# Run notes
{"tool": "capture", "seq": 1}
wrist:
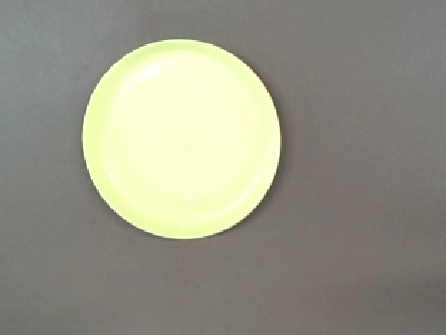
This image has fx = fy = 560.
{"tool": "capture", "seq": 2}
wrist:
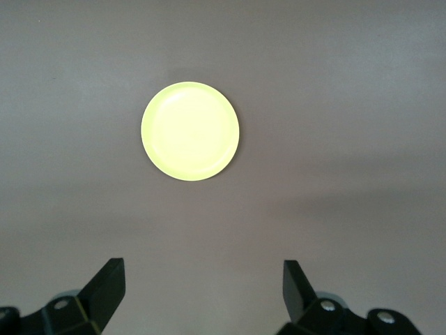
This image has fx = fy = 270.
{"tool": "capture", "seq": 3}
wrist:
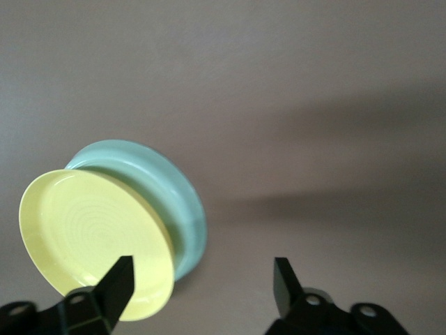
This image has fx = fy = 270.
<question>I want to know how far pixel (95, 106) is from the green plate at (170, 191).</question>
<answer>0.116 m</answer>
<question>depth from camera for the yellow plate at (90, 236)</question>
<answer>0.299 m</answer>
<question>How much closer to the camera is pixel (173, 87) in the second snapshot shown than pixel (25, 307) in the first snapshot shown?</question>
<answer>0.078 m</answer>
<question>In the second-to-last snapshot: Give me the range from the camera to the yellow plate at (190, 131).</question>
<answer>0.519 m</answer>
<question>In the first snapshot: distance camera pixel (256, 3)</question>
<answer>0.521 m</answer>
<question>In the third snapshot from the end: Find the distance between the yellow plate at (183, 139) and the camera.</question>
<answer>0.533 m</answer>
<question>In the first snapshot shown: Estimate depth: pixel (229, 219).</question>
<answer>0.535 m</answer>
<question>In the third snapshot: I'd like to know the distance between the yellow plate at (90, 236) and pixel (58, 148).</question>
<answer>0.106 m</answer>
